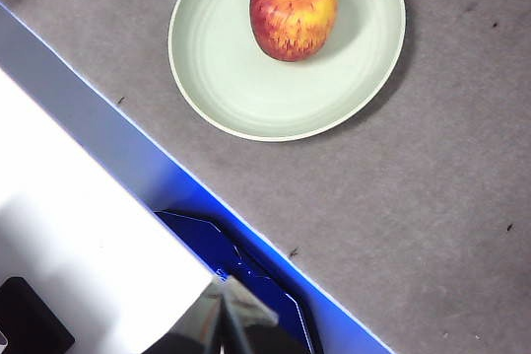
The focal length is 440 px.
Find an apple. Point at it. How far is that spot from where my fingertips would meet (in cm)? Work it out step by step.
Where the fingertips would meet: pixel (223, 291), depth ≈ 13.4 cm
Apple: pixel (294, 12), depth ≈ 33.1 cm
Ahead = object depth - fingertip depth = 33.1 - 13.4 = 19.7 cm
Right of the fingertips ≈ 5.2 cm
Down from the fingertips ≈ -16.9 cm
Total distance = √(ahead² + right² + down²) = √(19.7² + 5.2² + (-16.9)²) = 26.5 cm
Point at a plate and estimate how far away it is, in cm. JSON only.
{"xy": [226, 80], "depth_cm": 40.6}
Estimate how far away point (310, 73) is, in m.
0.392
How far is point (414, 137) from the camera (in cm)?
36.4
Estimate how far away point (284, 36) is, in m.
0.344
